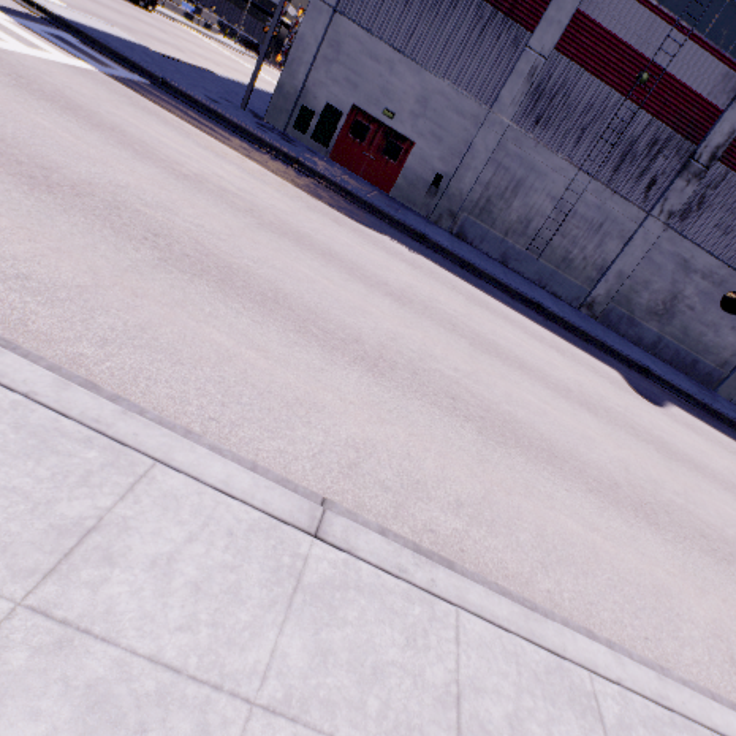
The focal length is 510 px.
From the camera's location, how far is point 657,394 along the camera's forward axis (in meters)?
16.6

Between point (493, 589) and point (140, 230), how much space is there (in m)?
6.58

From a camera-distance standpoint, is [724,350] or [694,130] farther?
[724,350]

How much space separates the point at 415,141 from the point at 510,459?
17.8 meters

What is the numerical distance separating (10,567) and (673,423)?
15.8 m

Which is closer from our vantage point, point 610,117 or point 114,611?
point 114,611

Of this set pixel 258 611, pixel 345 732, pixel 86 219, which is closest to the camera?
pixel 345 732

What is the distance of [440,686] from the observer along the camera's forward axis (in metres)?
3.25

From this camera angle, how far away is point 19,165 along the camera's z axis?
24.2ft

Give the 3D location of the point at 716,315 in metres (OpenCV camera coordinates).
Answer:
(15.96, -2.38, 21.83)

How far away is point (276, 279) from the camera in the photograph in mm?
8441

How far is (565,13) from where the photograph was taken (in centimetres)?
1846

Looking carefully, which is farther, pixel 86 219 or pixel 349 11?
pixel 349 11

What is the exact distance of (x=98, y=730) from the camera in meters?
2.33

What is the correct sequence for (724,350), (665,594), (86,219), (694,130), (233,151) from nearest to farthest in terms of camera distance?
(665,594), (86,219), (233,151), (694,130), (724,350)

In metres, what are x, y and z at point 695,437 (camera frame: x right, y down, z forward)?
(9.68, 2.06, 14.10)

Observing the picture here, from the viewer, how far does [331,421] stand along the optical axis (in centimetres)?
572

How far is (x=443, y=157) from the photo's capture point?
21.3 m

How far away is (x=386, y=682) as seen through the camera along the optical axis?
3.10 meters

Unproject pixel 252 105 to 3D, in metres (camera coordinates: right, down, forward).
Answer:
(-5.19, -12.04, 23.92)

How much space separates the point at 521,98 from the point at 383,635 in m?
21.5

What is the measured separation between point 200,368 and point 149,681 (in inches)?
130

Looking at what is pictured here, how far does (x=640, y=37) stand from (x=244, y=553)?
76.4 ft
